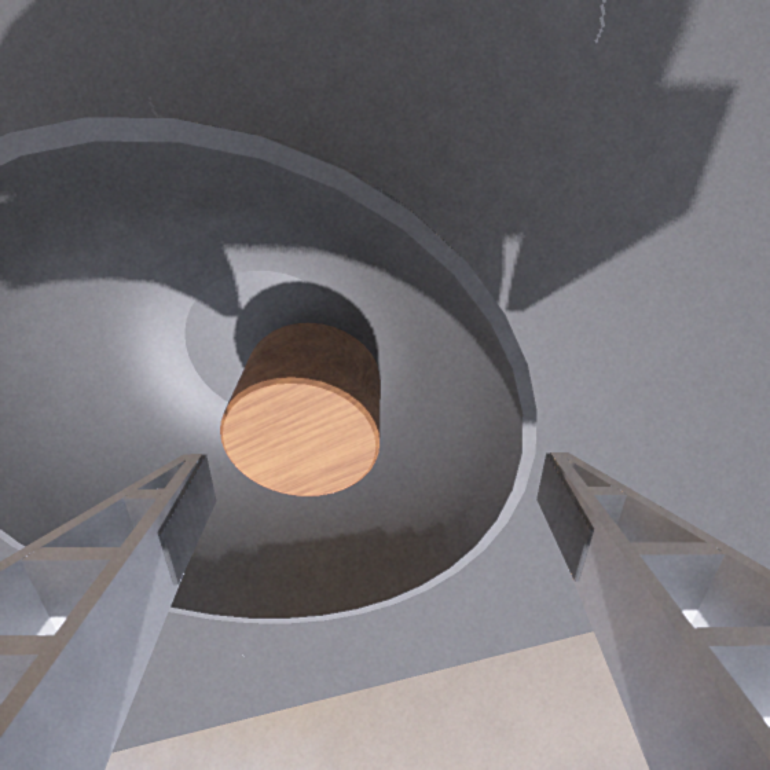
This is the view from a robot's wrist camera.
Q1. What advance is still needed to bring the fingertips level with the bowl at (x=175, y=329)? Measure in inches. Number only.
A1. 2.1

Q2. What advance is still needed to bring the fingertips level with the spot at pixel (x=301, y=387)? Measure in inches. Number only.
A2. 0.7

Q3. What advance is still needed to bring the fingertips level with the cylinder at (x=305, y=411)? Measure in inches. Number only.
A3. 0.8

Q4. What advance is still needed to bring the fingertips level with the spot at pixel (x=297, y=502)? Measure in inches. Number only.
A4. 1.8

